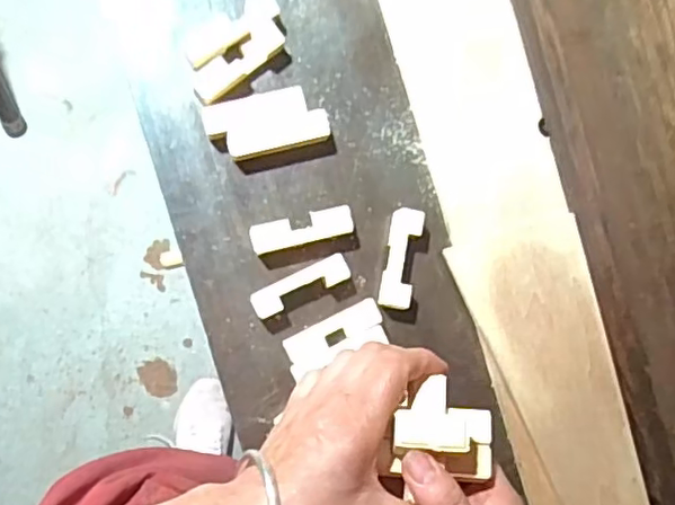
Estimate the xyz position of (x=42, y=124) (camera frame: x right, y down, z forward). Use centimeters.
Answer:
(-53.0, -22.6, 124.9)

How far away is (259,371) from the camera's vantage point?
535 mm

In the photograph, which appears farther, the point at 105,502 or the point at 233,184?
the point at 233,184

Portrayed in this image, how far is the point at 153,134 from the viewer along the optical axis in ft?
1.751

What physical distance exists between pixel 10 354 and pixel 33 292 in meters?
0.120

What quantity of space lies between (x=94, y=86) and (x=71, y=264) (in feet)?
1.053

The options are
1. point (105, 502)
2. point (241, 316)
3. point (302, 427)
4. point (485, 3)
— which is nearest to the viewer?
point (302, 427)

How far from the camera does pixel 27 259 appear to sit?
1.228 meters

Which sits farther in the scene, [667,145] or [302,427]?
[667,145]

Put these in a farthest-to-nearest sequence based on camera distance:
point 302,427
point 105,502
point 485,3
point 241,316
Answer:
point 485,3, point 241,316, point 105,502, point 302,427

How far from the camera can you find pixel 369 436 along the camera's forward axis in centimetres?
37.2

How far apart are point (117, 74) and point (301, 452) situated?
1.055 m

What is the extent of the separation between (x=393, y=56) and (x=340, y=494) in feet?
1.189

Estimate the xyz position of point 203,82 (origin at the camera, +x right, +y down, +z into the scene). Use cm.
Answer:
(-10.3, -12.7, 54.1)

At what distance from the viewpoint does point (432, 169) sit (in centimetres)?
57.6

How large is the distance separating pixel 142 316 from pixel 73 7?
1.820 feet

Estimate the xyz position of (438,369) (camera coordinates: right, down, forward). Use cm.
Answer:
(6.0, 7.0, 40.9)

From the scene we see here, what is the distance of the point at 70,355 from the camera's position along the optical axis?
4.044 feet

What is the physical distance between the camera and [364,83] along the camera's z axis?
57.4 centimetres

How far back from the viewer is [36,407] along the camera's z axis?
1.209 m

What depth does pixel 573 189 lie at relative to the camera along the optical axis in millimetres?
571

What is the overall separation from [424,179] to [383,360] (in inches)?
8.60
